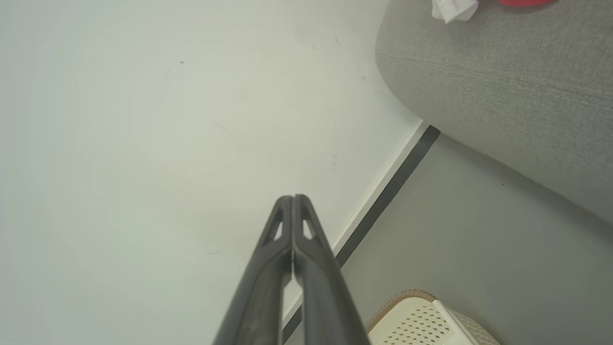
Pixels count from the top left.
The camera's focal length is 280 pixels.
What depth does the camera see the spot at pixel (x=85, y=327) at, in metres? I'd estimate 0.712 metres.
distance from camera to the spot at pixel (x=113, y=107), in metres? That's 0.506 metres.
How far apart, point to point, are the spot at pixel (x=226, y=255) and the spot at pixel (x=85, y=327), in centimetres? Straight line: 43.8 centimetres.
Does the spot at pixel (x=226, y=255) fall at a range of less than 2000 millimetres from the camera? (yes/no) Yes
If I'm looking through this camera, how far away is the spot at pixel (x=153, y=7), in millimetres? It's about 455 millimetres away.
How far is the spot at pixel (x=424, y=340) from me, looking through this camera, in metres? Roughly 0.479 metres.
